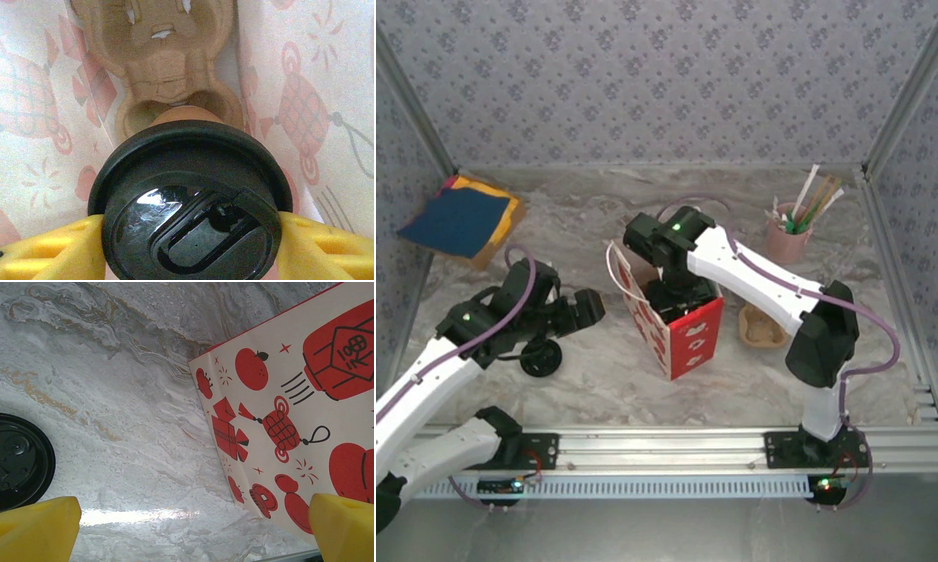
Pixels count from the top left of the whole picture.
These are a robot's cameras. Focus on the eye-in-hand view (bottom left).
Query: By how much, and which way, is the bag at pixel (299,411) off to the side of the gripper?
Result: right 8.0 cm
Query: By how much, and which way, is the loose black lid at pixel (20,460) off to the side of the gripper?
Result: left 15.8 cm
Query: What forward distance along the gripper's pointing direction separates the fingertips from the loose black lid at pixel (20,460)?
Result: 10.3 cm
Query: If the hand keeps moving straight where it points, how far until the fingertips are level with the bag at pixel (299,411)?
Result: 9.1 cm
